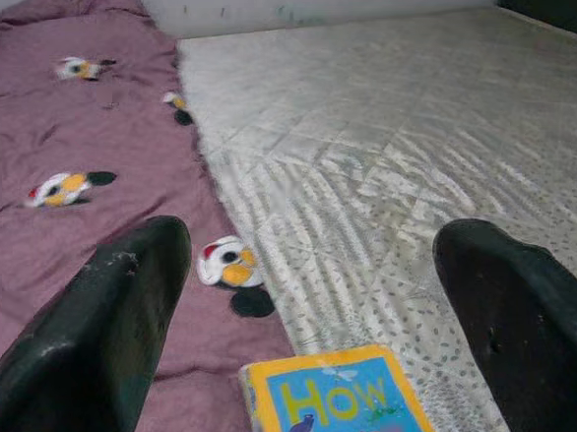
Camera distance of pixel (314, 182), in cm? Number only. 68.4
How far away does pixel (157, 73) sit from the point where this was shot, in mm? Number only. 956
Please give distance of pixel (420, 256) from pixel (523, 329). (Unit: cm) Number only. 50.8
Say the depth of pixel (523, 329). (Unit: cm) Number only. 6.7
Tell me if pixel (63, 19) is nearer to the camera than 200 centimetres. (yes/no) Yes
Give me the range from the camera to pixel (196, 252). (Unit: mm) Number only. 534
